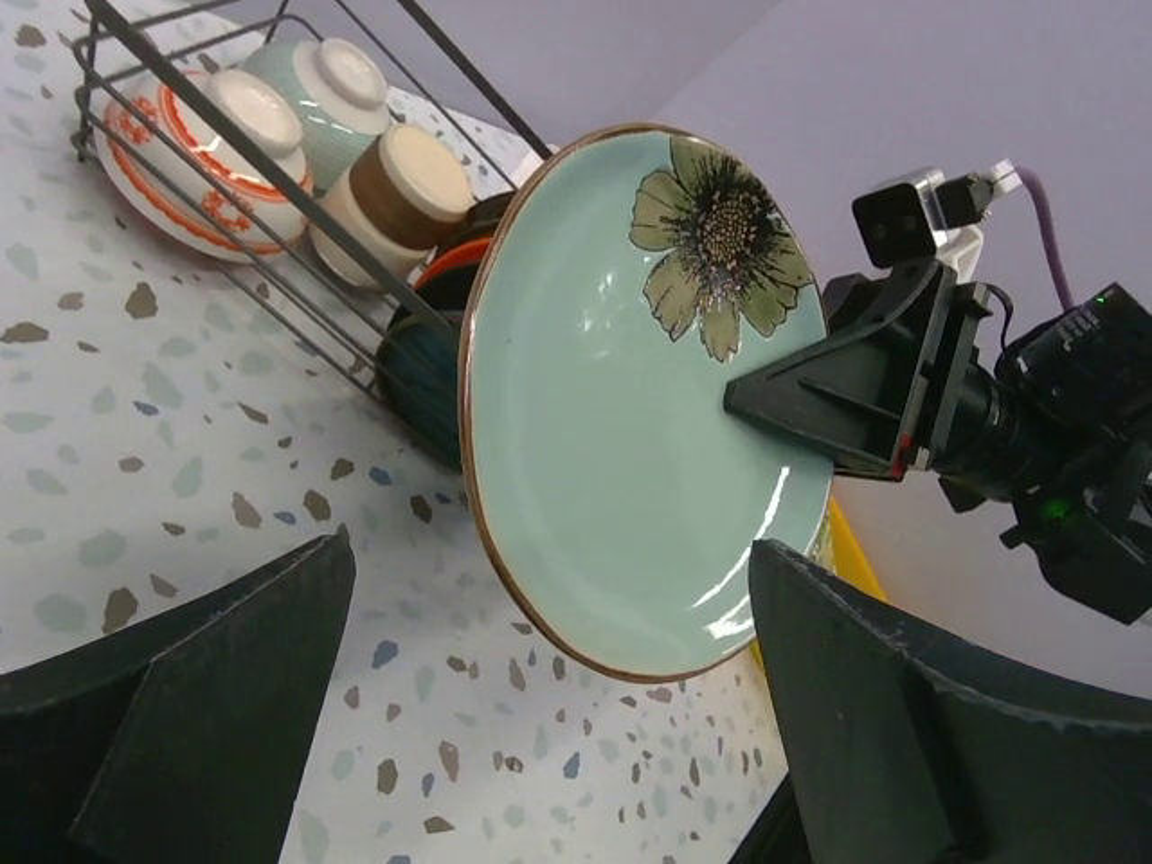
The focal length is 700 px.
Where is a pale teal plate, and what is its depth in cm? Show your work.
Pixel: (645, 278)
Edge pixels: (629, 126), (657, 678)
Span in the image = sqrt((657 - 629)^2 + (678 - 126)^2) = 553 px
Physical span: about 18.6 cm
Depth = focal length * physical span / span in the image = 700 * 18.6 / 553 = 23.5 cm
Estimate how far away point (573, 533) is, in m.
0.23
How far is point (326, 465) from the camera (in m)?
0.40
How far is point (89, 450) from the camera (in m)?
0.31
